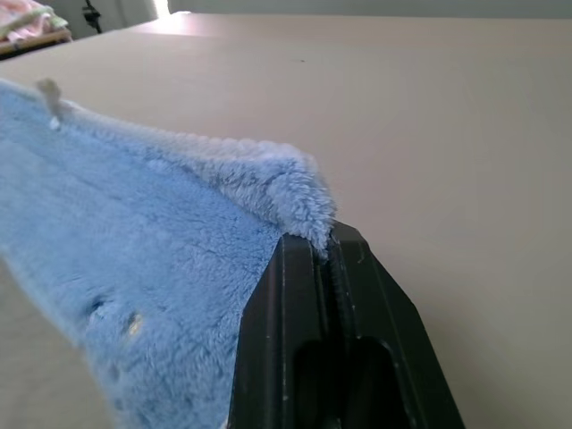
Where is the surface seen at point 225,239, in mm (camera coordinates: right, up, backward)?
(-17, -8, -111)

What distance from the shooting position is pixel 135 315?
0.348ft

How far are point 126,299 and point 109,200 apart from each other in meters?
0.050

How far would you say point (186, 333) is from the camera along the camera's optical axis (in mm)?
96

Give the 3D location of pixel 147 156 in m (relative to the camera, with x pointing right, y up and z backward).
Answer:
(-0.051, 0.022, -0.134)

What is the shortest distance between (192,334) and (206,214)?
0.039m

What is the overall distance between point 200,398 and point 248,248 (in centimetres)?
4.1

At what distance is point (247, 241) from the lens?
0.348 feet

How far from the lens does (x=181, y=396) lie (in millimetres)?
87

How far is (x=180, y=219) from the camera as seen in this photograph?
123mm

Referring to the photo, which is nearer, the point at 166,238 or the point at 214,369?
the point at 214,369

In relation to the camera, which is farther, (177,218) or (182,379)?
(177,218)

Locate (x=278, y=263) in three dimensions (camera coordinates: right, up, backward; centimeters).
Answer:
(-0.1, -1.0, -7.3)

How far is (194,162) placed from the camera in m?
0.121

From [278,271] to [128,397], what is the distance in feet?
0.195

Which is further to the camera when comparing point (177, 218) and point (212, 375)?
point (177, 218)

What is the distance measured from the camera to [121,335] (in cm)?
10.3

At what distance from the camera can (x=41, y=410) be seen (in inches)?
4.24

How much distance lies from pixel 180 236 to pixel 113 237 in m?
0.031

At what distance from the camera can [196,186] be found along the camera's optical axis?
0.120 meters

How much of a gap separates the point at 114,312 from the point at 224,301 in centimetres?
3.8
